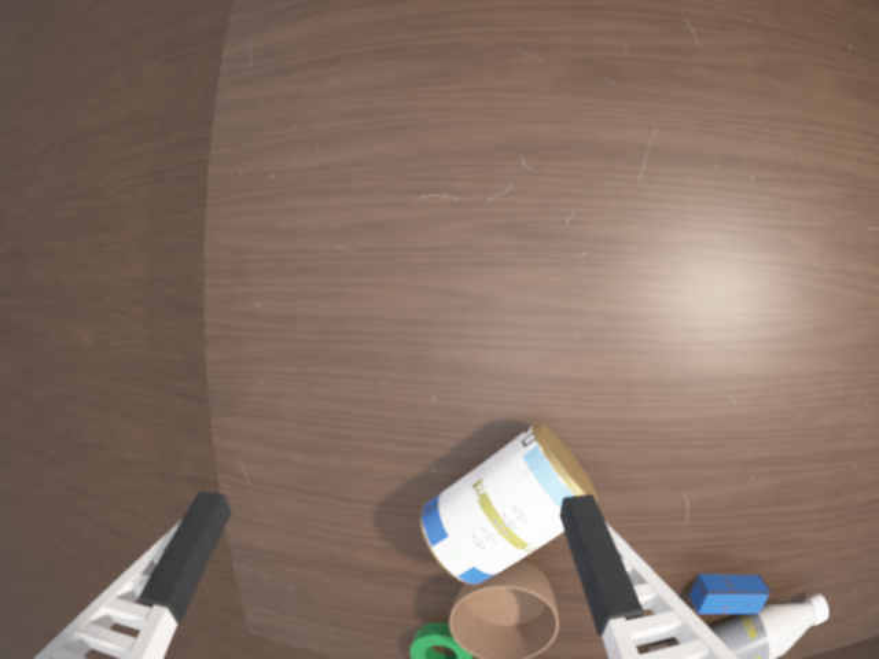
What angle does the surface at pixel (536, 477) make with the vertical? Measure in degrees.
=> 61
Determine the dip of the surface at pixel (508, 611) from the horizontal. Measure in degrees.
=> 0
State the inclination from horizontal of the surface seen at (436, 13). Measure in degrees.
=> 0
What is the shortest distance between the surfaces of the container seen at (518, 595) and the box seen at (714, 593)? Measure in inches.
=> 5
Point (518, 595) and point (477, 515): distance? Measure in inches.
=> 5
